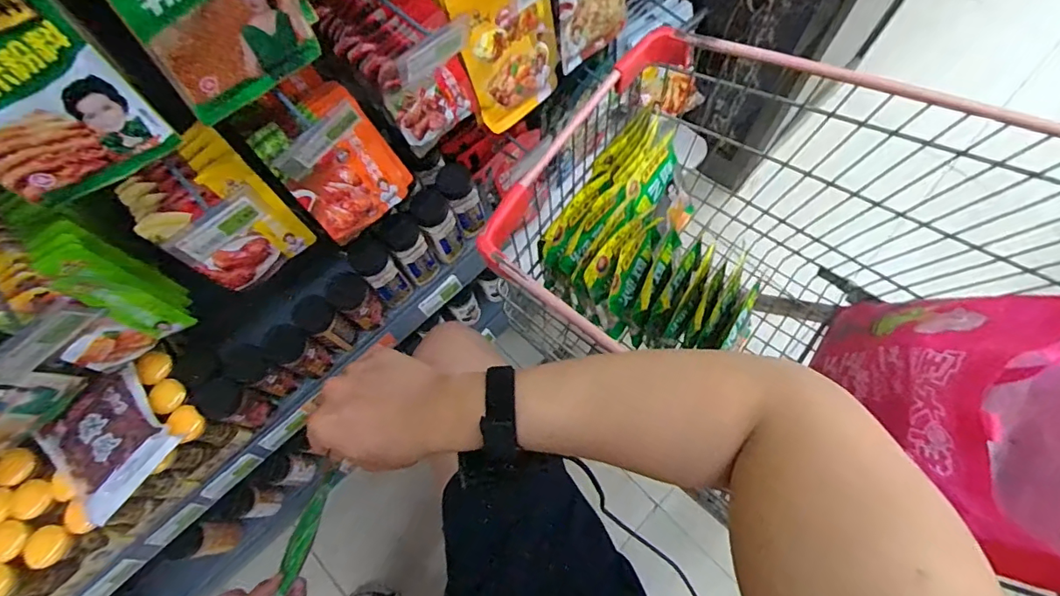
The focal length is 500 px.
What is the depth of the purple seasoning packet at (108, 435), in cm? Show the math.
Edges: (56, 469), (144, 388)
Physical size: about 15.5 cm
Size in pixels = sqrt((144 - 56)^2 + (469 - 388)^2) = 120 px
Distance from the camera = focal length * physical size / size in pixels = 500 * 15.5 / 120 = 64.6 cm
